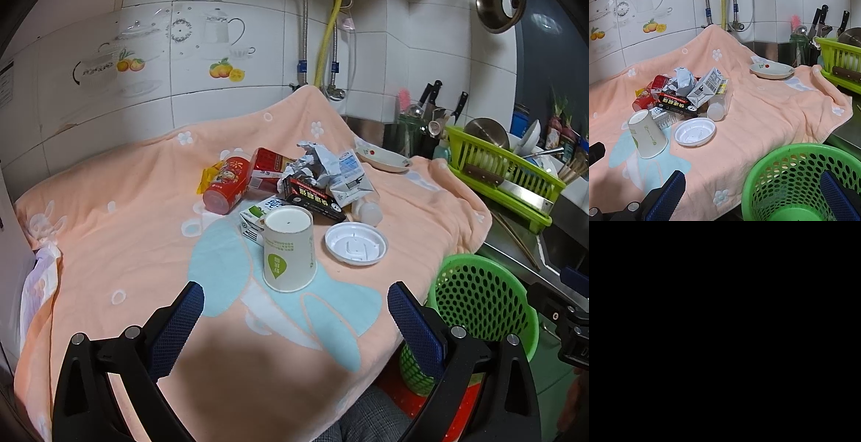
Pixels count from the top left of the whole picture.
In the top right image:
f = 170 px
What's the depth of the spot at 762,30 in this frame? Give it in mm.
772

Q: distance between the spot at 686,48 and the spot at 762,30? Give it in mm.
395

What's the as-the-crow-flies distance from the spot at 700,62 to the spot at 620,106? Give it in mm.
366

Camera distance of the spot at 792,60? Give it in mm.
724

Please estimate how far the spot at 680,191 lies from the spot at 792,60. Give it in mm.
777

Which is farther away in this picture, the spot at 680,191 or the spot at 620,106?
spot at 620,106

